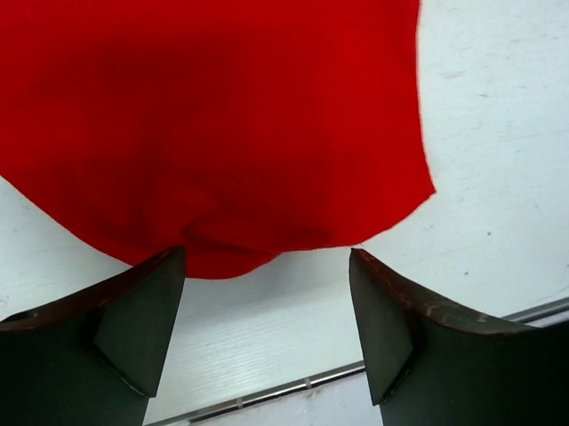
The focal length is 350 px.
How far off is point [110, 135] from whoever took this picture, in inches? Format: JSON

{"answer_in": 5.3}

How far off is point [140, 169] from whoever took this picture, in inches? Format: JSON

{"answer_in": 5.7}

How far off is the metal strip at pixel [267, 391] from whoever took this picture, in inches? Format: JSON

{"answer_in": 10.3}

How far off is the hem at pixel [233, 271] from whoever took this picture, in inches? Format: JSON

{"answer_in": 7.3}

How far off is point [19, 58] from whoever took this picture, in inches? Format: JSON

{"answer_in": 4.5}

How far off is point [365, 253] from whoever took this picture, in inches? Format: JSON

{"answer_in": 5.3}

